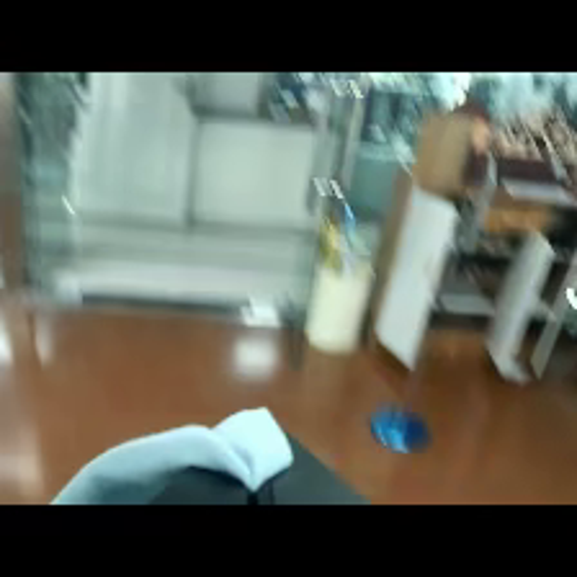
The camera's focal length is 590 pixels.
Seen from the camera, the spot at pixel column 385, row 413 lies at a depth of 1174 mm.
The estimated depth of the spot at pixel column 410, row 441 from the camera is 1101 mm.
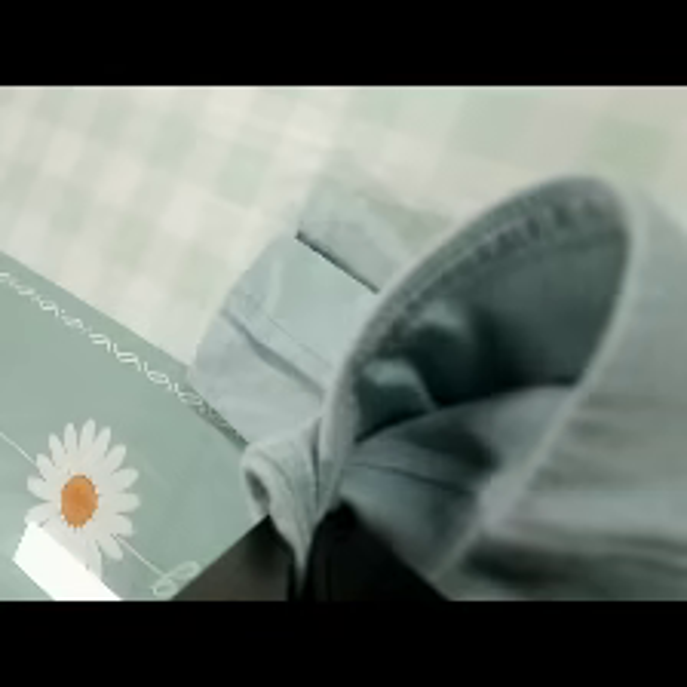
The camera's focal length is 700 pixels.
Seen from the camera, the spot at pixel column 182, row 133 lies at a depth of 536 mm.
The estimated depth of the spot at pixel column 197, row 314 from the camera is 510 mm.
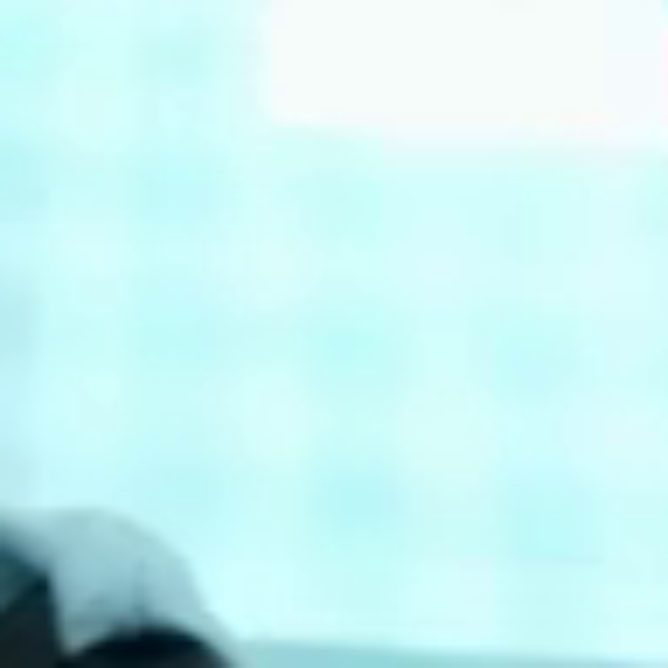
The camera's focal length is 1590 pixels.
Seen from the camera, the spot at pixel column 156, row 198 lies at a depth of 744 mm.
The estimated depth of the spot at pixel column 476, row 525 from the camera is 702 mm.
